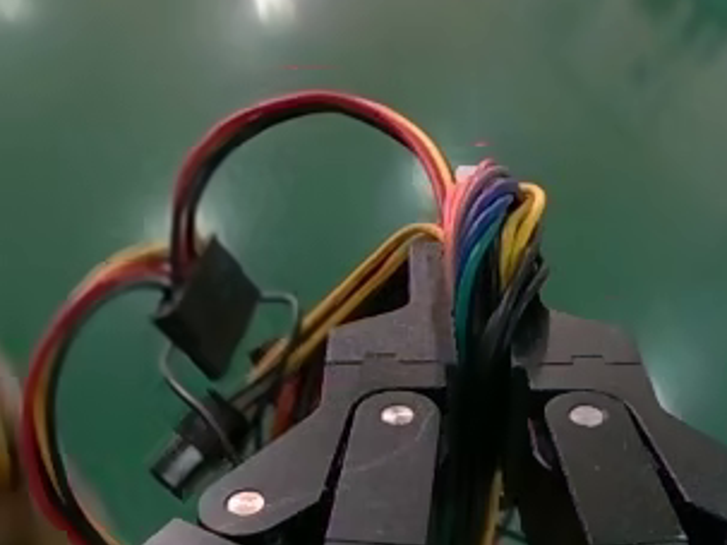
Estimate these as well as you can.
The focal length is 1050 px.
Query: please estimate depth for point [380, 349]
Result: 13.2 cm
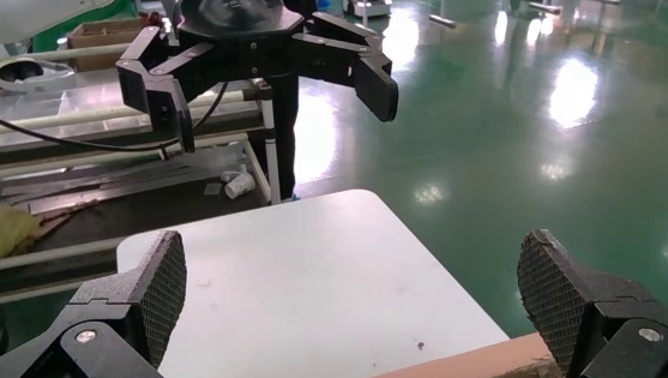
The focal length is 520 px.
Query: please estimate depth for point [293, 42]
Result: 31.5 cm
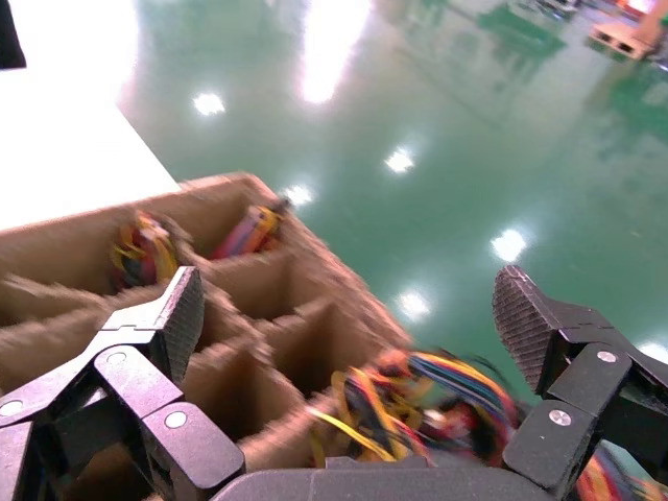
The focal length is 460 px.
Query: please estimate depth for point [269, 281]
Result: 47.0 cm
